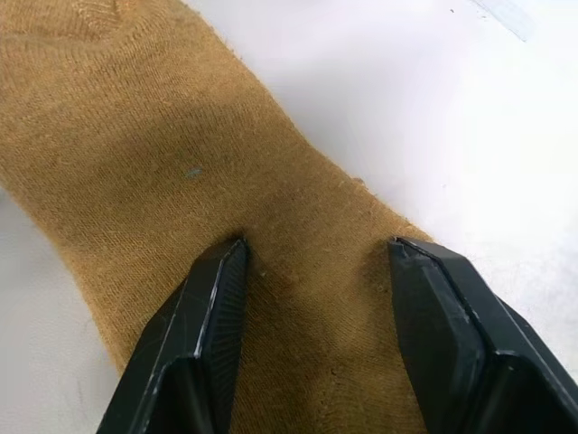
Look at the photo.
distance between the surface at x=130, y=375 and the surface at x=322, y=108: 0.098 meters
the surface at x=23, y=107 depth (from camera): 0.092 meters
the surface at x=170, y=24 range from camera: 0.109 meters
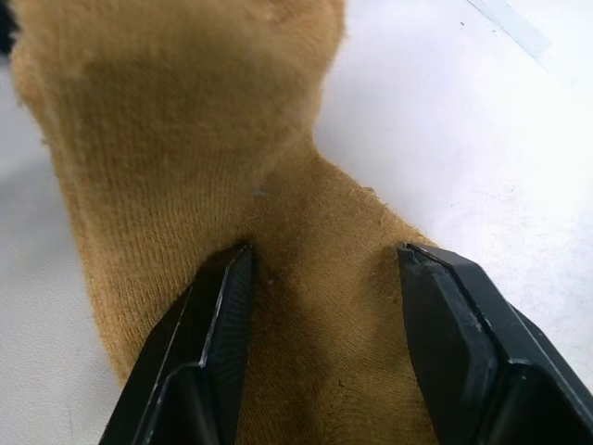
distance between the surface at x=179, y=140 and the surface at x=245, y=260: 0.031 meters
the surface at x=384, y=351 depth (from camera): 0.090 meters
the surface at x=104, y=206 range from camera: 0.071 meters
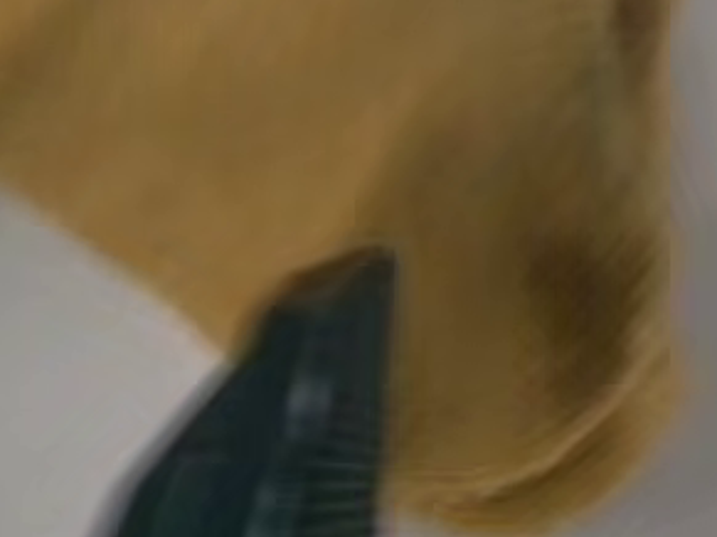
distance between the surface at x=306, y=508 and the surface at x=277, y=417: 0.007 meters
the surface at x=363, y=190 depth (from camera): 0.124 meters
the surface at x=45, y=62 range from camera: 0.158 meters
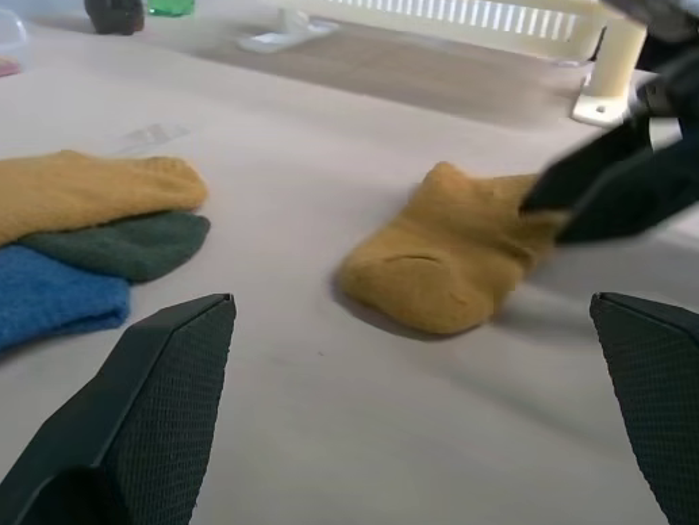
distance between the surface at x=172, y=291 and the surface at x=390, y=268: 0.092 meters
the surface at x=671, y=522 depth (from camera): 0.074 meters
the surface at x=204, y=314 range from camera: 0.089 meters
